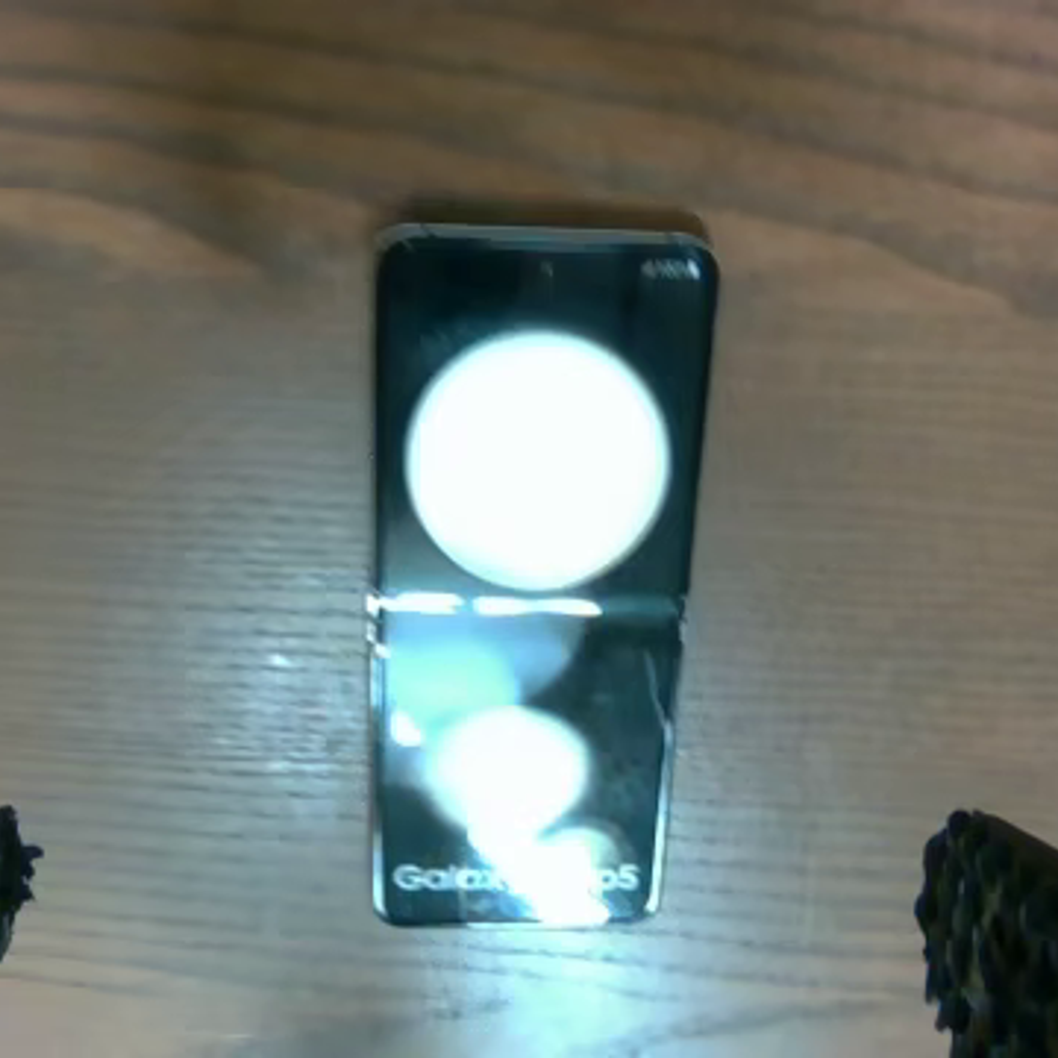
### If you measured the phone with a tape, what would you get along its longest side in centimeters? Answer in JSON.
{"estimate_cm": 16.2}

### Is the width of the phone above 16 centimeters? Answer in JSON.
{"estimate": false}

### distance from camera to the phone in centimeters? Answer in JSON.
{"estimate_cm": 19.4}

